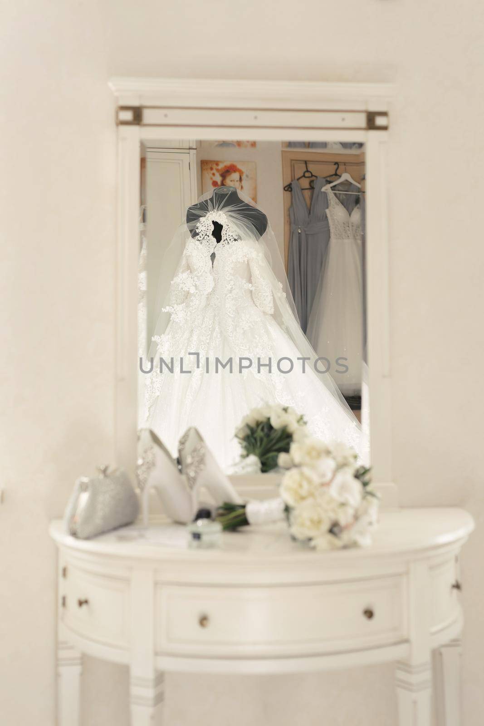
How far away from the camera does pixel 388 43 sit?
2.02m

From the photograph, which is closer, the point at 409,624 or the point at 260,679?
the point at 409,624

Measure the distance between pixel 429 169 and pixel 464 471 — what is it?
96 centimetres

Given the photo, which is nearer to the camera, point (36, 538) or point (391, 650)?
point (391, 650)

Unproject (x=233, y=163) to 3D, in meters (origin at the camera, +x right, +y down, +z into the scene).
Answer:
(-0.03, -0.60, 1.91)

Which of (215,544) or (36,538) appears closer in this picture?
(215,544)

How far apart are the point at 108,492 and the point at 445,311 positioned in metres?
1.17

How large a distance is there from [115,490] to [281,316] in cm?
70

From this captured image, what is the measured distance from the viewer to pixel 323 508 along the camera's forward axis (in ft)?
4.69

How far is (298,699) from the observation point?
1960mm

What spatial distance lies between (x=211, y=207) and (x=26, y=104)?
2.12 ft

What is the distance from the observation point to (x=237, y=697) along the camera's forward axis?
6.39 ft

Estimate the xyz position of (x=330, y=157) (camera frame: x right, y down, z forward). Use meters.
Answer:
(0.27, -0.63, 1.96)

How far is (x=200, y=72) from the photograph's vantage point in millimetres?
1961

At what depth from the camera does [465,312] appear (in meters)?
2.01

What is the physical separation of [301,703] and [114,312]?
52.7 inches

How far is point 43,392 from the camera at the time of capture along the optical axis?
6.25 feet

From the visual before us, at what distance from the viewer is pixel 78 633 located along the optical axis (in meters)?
1.60

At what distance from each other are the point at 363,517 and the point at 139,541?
21.1 inches

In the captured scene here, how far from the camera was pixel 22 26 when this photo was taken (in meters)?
1.93

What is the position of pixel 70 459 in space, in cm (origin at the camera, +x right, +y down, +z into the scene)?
(-52, 29, 190)
